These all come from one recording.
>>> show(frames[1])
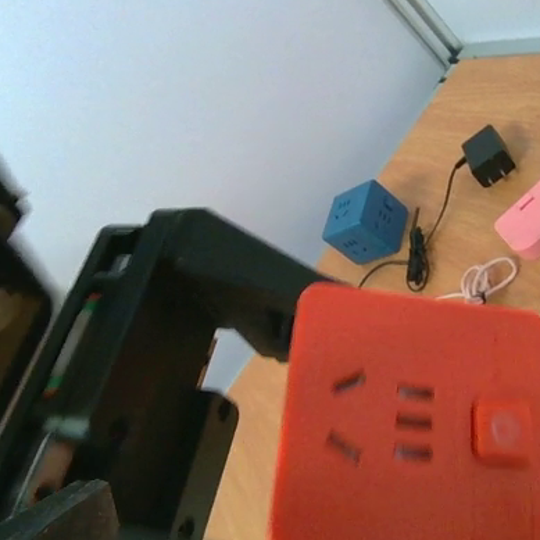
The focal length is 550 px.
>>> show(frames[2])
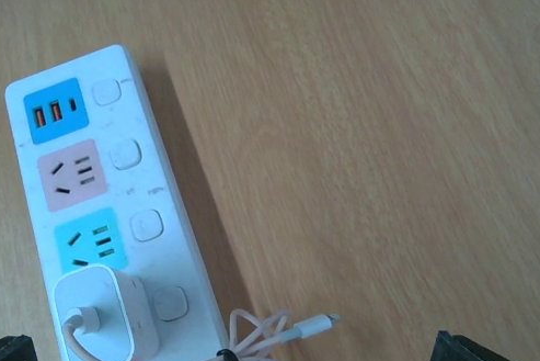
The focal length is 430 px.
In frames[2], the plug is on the left.
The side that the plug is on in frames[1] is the right.
